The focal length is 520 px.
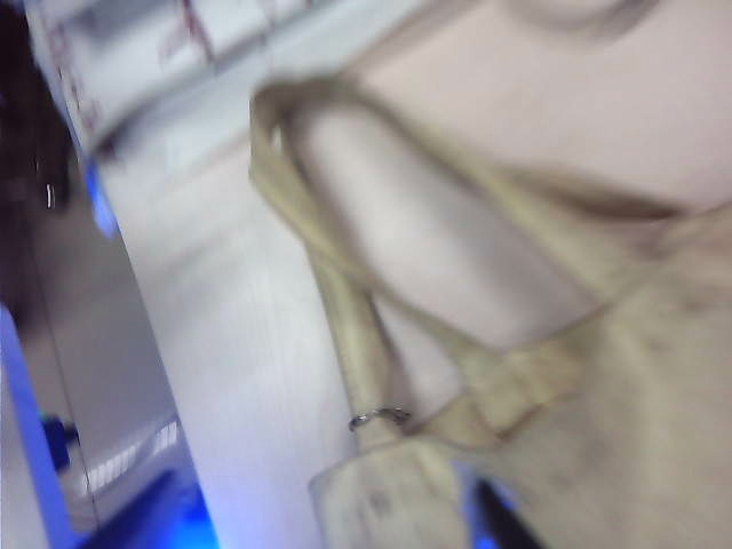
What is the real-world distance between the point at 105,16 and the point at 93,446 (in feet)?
3.639

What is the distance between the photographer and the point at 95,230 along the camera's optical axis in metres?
1.450

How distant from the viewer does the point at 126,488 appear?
1.171 metres

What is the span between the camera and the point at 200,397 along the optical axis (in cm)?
33.1

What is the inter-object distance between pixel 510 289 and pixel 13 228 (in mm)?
1720

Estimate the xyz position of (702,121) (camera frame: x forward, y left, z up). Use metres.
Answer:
(0.290, -0.184, 0.084)

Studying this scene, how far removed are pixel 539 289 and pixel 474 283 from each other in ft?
0.118

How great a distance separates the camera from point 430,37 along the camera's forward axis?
0.367m

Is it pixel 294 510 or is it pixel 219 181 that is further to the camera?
pixel 219 181

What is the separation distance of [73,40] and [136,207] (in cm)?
17.4

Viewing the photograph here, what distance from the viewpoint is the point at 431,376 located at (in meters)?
0.290

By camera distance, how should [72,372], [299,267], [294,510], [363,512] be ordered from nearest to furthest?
[363,512]
[294,510]
[299,267]
[72,372]

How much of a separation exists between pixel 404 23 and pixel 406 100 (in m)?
0.054

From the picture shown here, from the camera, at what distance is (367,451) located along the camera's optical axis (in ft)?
0.817

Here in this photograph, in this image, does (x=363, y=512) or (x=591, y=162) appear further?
(x=591, y=162)

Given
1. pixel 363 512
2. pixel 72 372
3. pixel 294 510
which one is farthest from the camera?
pixel 72 372

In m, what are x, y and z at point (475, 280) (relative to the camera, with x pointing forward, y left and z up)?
(0.300, -0.059, -0.005)

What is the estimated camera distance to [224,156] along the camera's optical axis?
1.277 ft

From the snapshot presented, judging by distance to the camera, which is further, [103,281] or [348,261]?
[103,281]

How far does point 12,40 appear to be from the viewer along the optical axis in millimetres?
1157

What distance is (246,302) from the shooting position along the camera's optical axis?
0.343 metres

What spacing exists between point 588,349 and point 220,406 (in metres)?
0.217

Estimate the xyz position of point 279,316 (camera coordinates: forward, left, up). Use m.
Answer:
(0.333, 0.060, -0.028)
